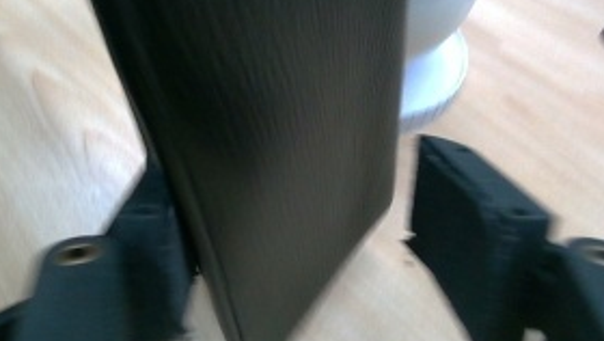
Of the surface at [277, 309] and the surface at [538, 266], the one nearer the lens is the surface at [538, 266].
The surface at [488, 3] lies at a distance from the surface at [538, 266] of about 36 cm.
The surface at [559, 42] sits 36 cm from the camera.
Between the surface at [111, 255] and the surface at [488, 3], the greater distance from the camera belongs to the surface at [488, 3].
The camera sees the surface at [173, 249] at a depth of 8 cm.
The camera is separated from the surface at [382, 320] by 20 cm.
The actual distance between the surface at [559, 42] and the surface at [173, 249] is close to 37 cm.
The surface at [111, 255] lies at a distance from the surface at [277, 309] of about 7 cm.
